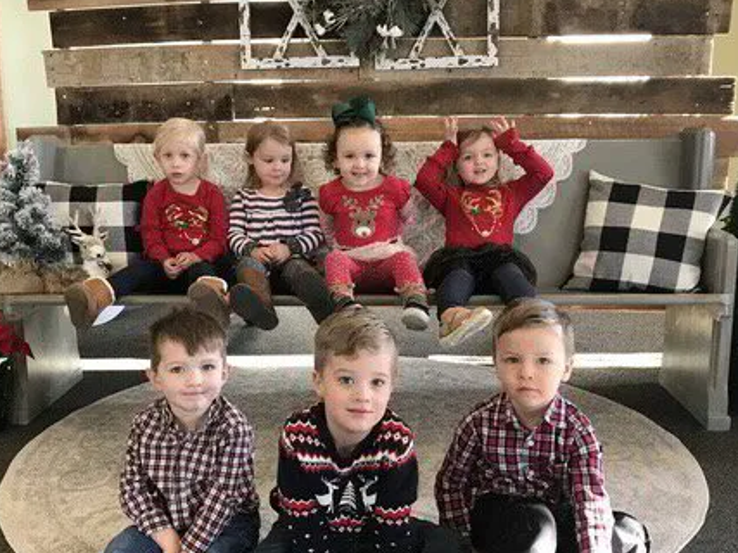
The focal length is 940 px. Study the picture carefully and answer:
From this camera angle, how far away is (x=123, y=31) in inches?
170

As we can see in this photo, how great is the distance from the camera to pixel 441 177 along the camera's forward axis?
128 inches

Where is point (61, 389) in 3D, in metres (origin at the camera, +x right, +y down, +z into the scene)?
(-1.14, 0.42, 3.46)

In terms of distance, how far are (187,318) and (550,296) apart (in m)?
1.31

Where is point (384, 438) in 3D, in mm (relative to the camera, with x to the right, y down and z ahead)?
(32, 332, 1928)

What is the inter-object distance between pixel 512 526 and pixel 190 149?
184 centimetres

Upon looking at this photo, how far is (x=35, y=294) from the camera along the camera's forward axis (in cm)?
304

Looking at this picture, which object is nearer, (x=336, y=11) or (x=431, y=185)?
(x=431, y=185)

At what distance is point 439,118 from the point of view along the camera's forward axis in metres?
4.27

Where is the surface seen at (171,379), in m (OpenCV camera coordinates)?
(-0.41, 0.22, 1.96)

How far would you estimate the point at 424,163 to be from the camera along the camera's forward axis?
339cm

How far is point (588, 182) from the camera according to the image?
3.48 metres

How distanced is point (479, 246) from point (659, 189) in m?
0.69

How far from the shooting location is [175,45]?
170 inches

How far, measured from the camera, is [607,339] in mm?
4234

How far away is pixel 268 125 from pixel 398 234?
0.59 meters

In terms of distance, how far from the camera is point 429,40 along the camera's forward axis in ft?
13.7

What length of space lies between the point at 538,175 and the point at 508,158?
240 mm

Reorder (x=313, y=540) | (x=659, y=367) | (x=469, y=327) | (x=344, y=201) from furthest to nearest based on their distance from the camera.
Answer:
1. (x=659, y=367)
2. (x=344, y=201)
3. (x=469, y=327)
4. (x=313, y=540)

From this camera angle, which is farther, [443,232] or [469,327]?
[443,232]

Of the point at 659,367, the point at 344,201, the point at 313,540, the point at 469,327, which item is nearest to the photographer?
the point at 313,540

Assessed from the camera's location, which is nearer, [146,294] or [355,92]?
[146,294]

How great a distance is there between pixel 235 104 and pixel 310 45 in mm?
435
